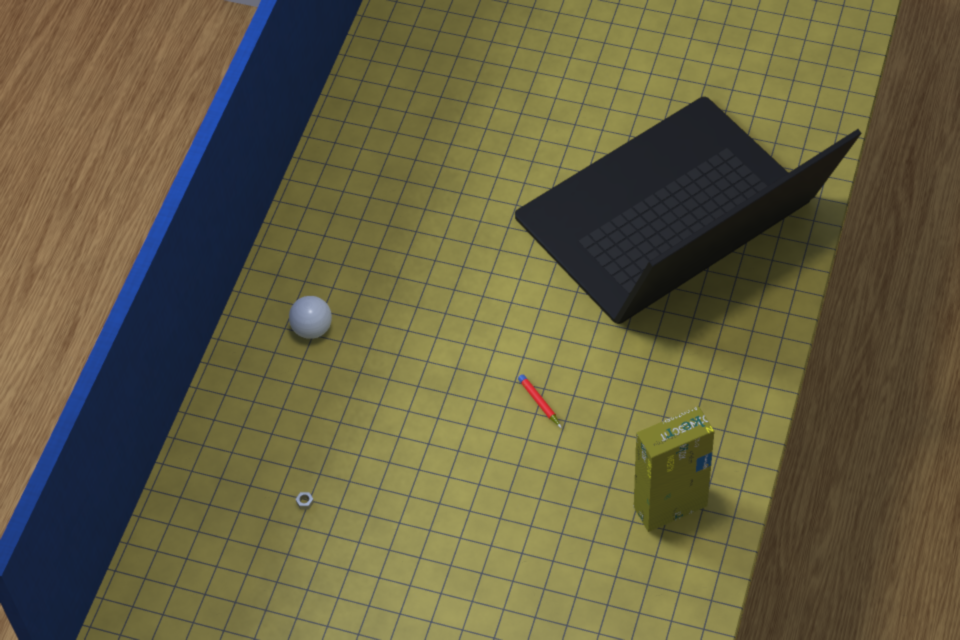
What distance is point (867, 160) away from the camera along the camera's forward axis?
3.919 m

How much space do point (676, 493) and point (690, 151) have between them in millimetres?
587

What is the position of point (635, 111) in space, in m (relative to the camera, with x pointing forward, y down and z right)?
(3.044, -0.298, 0.222)

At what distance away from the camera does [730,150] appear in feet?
9.782

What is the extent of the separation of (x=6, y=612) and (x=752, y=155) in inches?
47.65

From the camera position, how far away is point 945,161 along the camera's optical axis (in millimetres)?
3910

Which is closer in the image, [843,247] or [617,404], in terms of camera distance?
[617,404]

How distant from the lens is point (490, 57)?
10.215 ft

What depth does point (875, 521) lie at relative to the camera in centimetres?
349.3

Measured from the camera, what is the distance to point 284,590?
2632 mm

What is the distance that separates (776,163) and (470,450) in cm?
61.7

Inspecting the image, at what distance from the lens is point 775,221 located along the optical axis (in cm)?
290.5

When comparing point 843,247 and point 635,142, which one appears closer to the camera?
point 635,142

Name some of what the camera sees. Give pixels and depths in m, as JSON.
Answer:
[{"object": "laptop", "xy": [668, 206], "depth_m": 2.929}, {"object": "pen", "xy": [538, 399], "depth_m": 2.763}]

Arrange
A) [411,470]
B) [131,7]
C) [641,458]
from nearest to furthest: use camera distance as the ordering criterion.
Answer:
[641,458], [411,470], [131,7]

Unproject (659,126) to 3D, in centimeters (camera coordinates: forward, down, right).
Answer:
(301.1, -27.3, 25.3)

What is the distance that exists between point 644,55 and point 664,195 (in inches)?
10.60

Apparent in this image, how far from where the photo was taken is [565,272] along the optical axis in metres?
2.889
